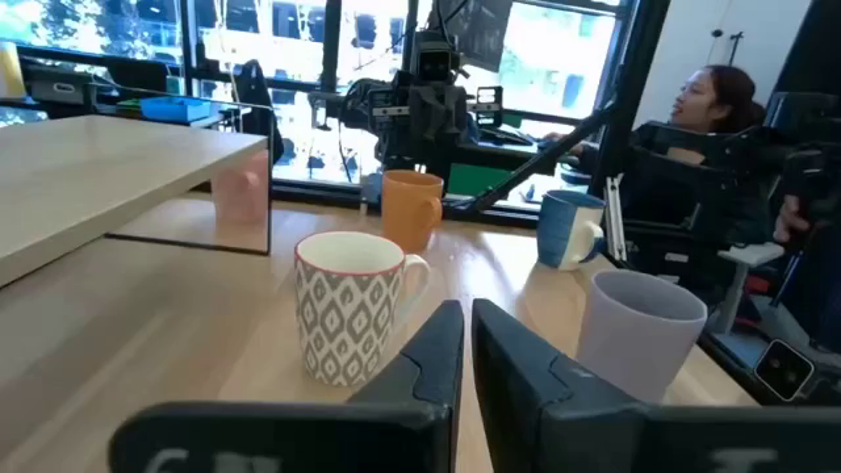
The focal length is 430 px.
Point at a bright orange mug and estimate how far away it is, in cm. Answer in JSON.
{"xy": [413, 189], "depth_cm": 58.8}
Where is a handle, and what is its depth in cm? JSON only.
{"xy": [591, 227], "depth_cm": 57.9}
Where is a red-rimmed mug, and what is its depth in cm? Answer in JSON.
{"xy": [337, 329], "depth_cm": 31.0}
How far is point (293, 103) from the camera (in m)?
3.150
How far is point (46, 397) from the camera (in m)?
0.289
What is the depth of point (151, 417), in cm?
3.5
